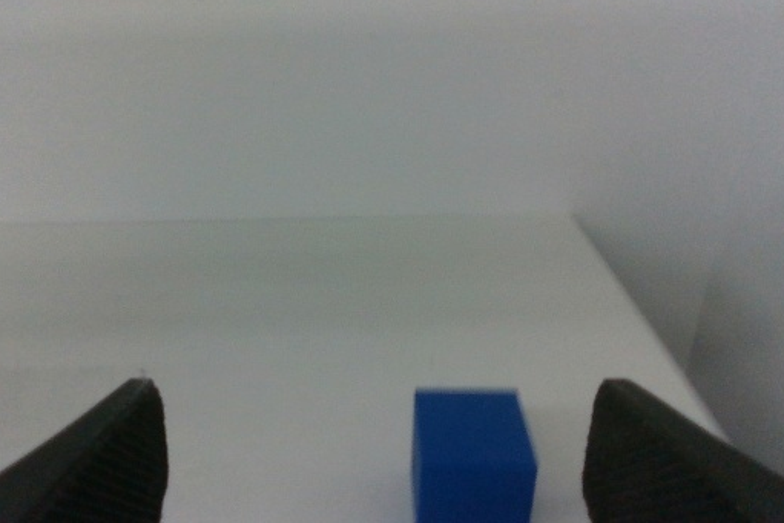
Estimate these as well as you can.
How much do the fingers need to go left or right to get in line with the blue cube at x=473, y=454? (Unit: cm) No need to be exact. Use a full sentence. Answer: Compared with the fingertips, the blue cube at x=473, y=454 sits off to the side by 5 cm right.
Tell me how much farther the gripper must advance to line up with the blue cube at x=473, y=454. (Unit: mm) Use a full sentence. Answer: Counting only the direction the gripper points, the blue cube at x=473, y=454 is ahead of the jaw tips by 150 mm.
